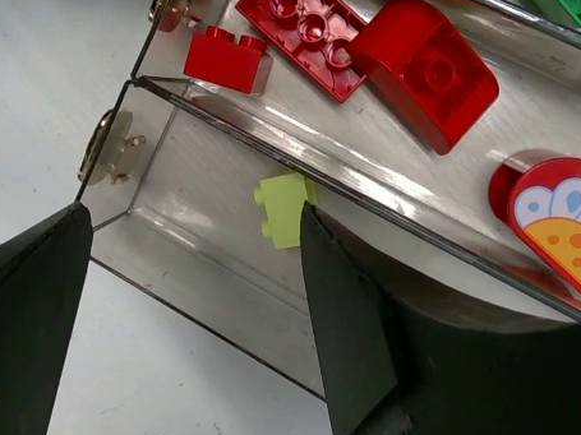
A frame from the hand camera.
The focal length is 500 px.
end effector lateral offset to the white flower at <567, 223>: 139 mm right
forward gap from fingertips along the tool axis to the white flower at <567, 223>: 19 mm
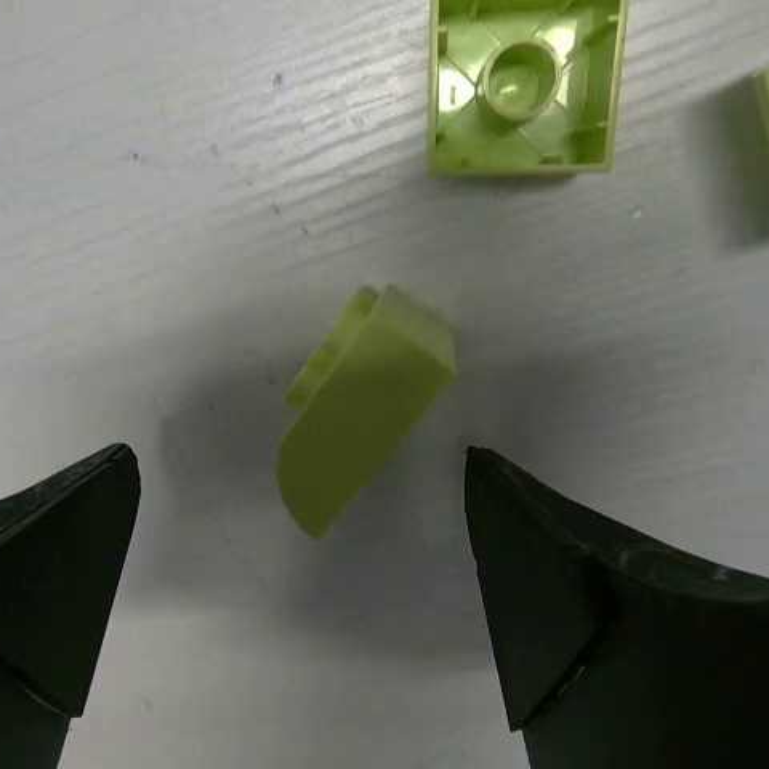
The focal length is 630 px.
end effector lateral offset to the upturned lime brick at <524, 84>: 43 mm right
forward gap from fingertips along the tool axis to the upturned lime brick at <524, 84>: 36 mm
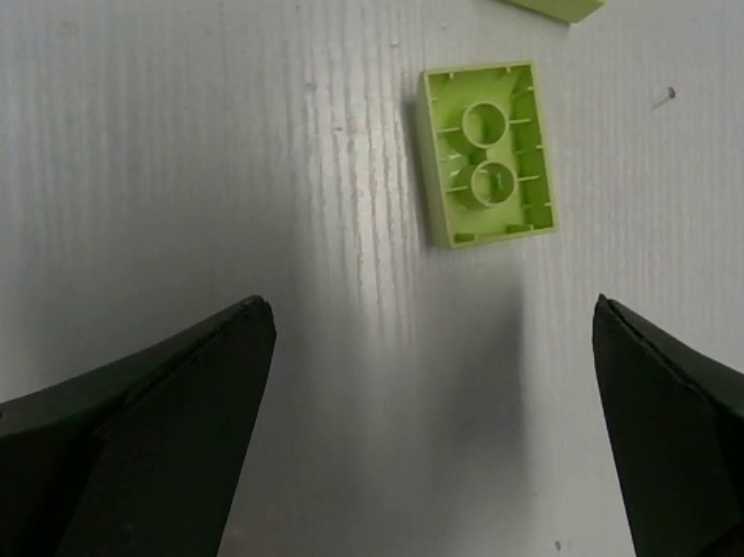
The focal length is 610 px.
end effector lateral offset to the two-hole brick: 15 mm right
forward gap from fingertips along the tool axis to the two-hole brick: 45 mm
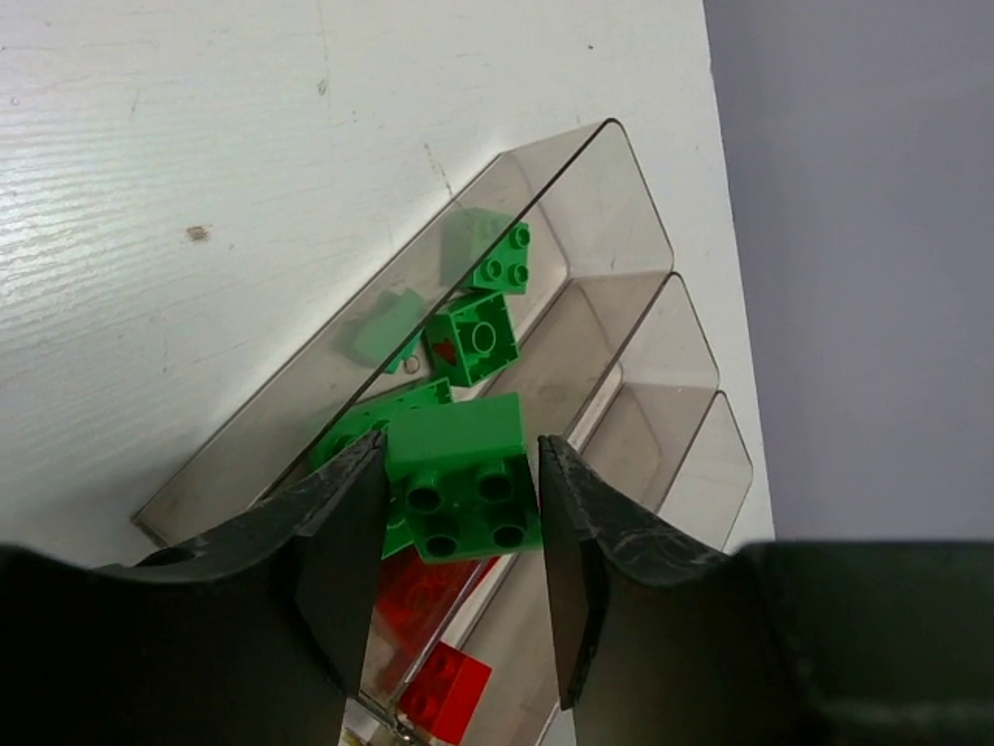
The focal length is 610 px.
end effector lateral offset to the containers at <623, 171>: 64 mm right
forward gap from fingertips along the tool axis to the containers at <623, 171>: 156 mm
